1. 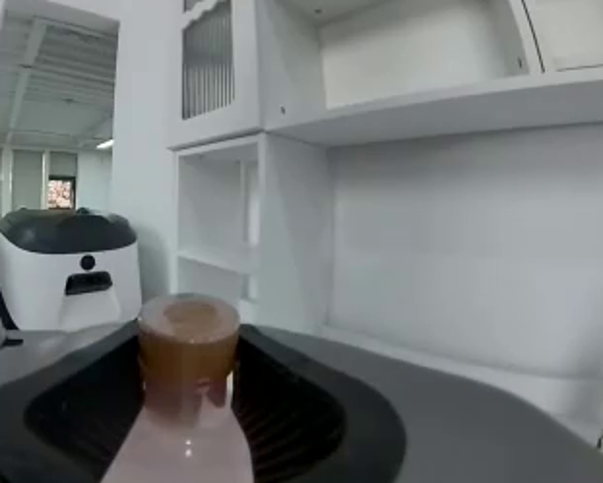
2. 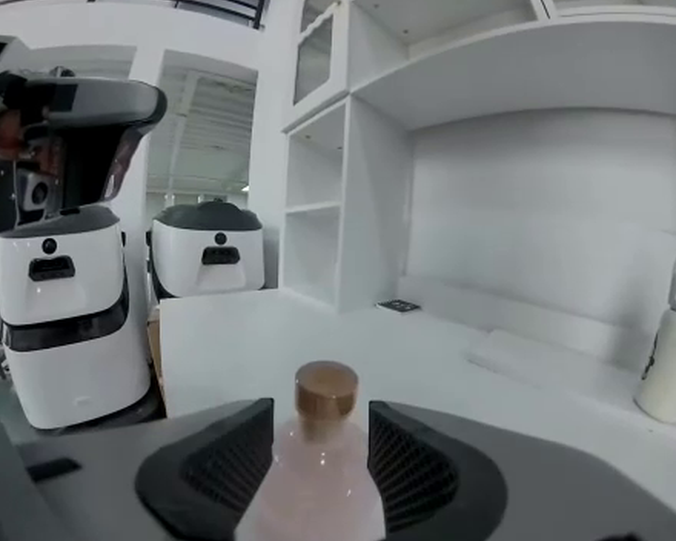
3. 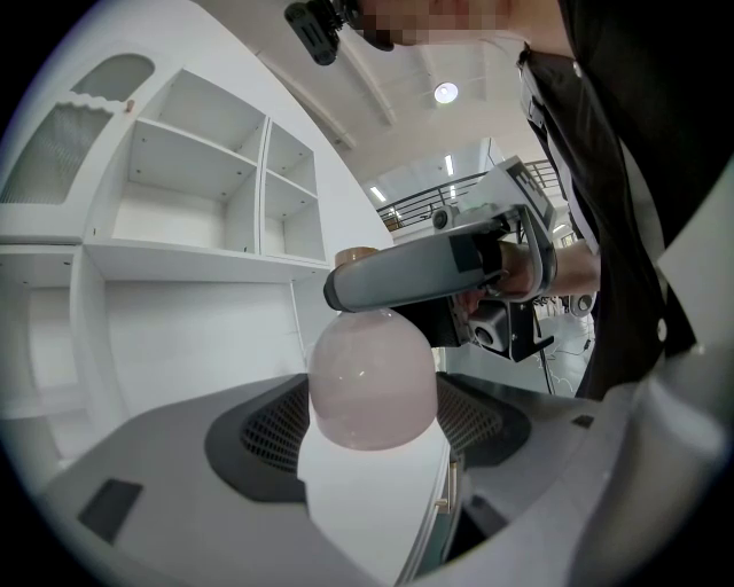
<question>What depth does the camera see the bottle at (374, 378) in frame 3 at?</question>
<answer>That's 7.1 cm.</answer>
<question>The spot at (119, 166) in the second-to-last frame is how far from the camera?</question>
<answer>14.0 cm, roughly.</answer>
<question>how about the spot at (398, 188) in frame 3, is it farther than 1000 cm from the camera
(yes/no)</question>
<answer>No</answer>
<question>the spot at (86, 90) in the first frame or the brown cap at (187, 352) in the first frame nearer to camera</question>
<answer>Should be the brown cap at (187, 352) in the first frame.</answer>
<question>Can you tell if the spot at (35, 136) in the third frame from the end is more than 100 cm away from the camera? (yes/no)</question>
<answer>Yes</answer>
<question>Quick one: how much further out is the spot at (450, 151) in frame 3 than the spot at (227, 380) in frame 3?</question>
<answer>About 291.2 cm.</answer>
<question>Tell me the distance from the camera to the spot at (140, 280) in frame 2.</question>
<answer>122.1 cm or so.</answer>
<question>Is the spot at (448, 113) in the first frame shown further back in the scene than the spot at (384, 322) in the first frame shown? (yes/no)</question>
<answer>No</answer>
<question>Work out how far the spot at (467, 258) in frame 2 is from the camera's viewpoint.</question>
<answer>Somewhere near 53.9 cm.</answer>
